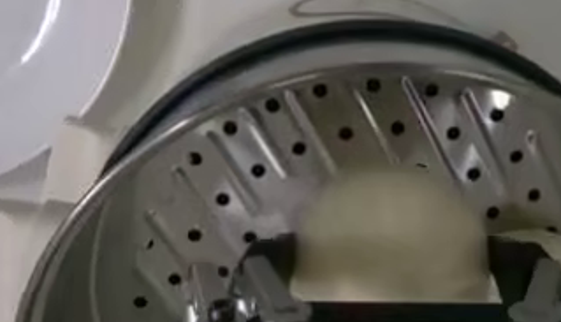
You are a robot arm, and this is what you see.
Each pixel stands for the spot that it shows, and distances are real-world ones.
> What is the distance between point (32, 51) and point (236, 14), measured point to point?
136 millimeters.
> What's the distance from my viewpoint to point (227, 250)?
303 millimeters.
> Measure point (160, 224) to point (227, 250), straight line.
35 millimeters.
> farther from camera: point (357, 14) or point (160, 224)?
Point (357, 14).
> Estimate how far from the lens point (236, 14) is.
396 millimeters.
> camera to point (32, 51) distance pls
403 millimeters.
